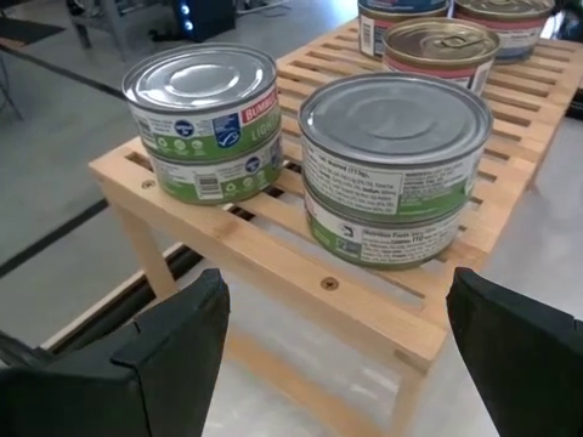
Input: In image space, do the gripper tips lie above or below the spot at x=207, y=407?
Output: above
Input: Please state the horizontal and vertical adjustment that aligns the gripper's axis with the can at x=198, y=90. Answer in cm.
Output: left 6.5 / up 5.0
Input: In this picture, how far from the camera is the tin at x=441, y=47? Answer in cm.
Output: 29.6
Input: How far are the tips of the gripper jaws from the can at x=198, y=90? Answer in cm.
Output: 14.6
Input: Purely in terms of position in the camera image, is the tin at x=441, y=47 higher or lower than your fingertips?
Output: higher
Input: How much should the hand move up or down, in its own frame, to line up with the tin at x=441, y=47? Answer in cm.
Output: up 7.9
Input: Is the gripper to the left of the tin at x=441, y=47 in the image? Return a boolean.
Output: true
